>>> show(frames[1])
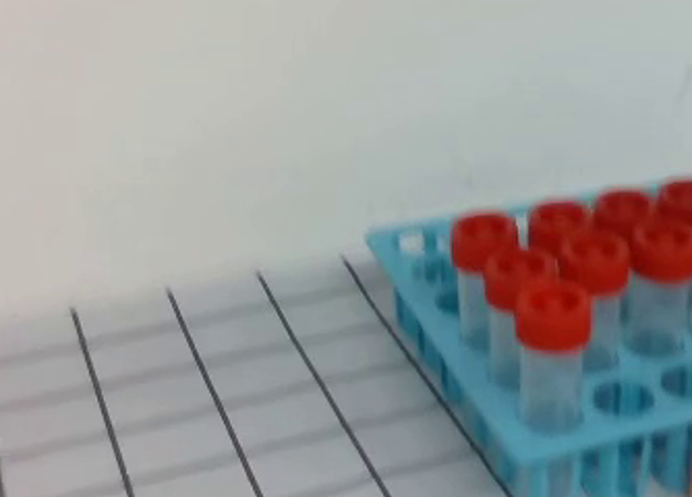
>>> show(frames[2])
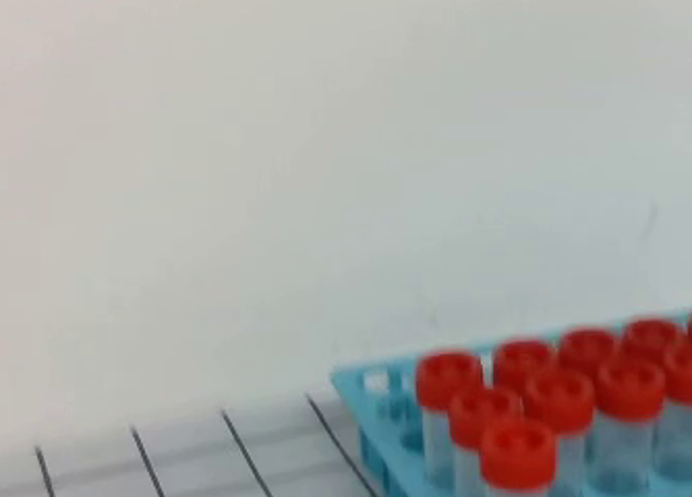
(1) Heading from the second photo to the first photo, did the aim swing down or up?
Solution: down
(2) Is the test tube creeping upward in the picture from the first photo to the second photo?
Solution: no
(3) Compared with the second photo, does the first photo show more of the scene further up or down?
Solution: down
